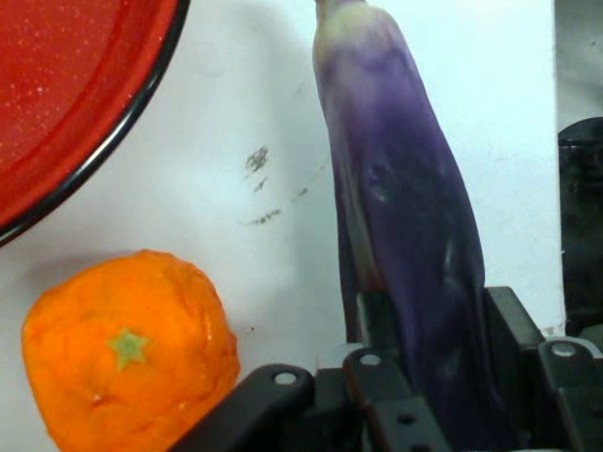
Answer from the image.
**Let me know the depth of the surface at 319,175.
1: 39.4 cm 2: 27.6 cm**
2

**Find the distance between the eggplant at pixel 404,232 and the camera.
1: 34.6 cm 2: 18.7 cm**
2

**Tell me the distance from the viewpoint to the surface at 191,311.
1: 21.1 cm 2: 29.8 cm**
1

